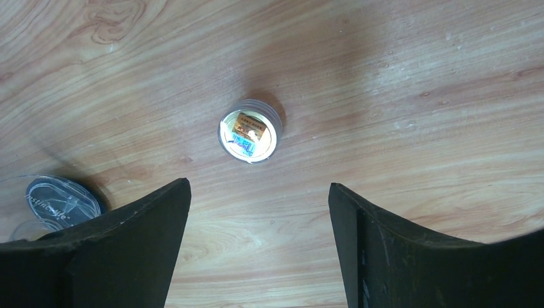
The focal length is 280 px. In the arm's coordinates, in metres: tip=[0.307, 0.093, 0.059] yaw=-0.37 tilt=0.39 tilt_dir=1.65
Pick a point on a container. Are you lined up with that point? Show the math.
Container: pixel (250, 129)
Spot straight below the gripper: (268, 156)
Offset right in the image ≈ -0.011 m
Offset up in the image ≈ 0.018 m
Image right, in the arm's axes = (cos(yaw), sin(yaw)) = (cos(-0.37), sin(-0.37)) = (0.932, -0.362)
Image up, in the arm's axes = (-sin(yaw), cos(yaw)) = (0.362, 0.932)
Move = offset right × image right + offset up × image up = -0.011 × (0.932, -0.362) + 0.018 × (0.362, 0.932) = (-0.004, 0.021) m
Goal = tip + move = (0.307, 0.093) + (-0.004, 0.021) = (0.303, 0.114) m
Distance to move = √((-0.004)² + 0.021²) = 0.021 m
Lined up (within 0.02 m)? 0.021 ≥ 0.02, so no
